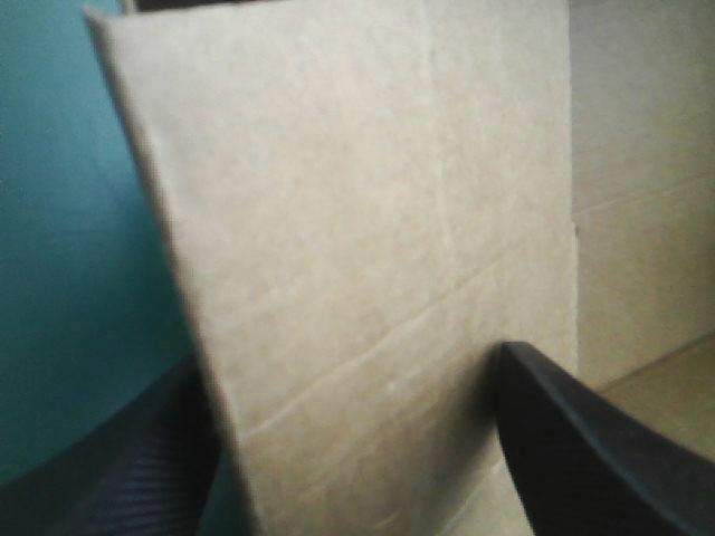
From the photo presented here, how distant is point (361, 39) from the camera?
8.3 cm

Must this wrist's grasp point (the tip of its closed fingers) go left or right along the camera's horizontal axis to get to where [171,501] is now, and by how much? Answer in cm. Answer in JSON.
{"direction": "left", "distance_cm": 3.1}

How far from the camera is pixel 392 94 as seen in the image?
89mm

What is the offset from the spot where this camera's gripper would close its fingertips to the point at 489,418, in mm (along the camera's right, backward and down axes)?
(29, -3, 8)

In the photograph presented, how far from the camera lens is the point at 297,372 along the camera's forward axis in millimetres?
85

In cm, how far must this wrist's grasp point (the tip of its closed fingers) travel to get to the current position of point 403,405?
2.0

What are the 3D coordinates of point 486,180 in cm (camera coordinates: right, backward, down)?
(2.6, -10.9, -1.2)

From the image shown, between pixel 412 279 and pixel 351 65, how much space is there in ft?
0.125

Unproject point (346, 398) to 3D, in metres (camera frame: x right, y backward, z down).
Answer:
(-0.001, -0.093, 0.026)

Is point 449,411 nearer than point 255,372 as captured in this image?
No

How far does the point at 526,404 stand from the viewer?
0.101m

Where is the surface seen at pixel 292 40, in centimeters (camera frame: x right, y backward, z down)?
(-0.8, -7.5, -2.7)

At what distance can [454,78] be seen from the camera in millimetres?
98

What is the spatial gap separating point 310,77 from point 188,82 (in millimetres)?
18

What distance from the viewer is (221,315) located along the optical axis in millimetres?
75

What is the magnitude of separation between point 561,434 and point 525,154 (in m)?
0.058

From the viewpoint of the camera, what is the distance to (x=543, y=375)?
0.322 ft

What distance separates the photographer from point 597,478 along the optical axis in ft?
0.247

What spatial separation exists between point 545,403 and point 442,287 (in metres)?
0.026

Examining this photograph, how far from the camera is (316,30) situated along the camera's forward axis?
0.078 meters

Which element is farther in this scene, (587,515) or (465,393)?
(465,393)

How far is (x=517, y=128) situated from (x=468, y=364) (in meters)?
0.050

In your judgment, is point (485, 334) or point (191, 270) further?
point (485, 334)
